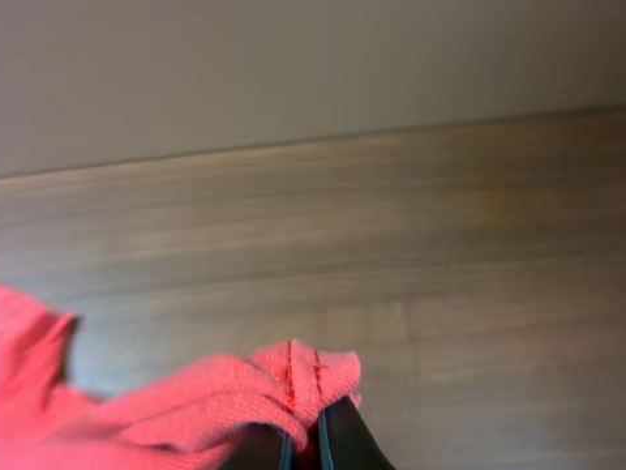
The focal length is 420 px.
Depth comparison of the surface at 579,430 and the surface at 101,277: the farther is the surface at 101,277.
Of the surface at 342,149 and the surface at 494,418, nearest the camera position is the surface at 494,418.
From the surface at 331,46 to the surface at 579,430 it is fifty-two centimetres.
As far as I can tell, the surface at 121,82 is fifty-four centimetres from the camera.
The depth of the surface at 304,205 is sixty-one centimetres.
As far as I can tell, the surface at 331,46 is fifty-two centimetres from the camera.
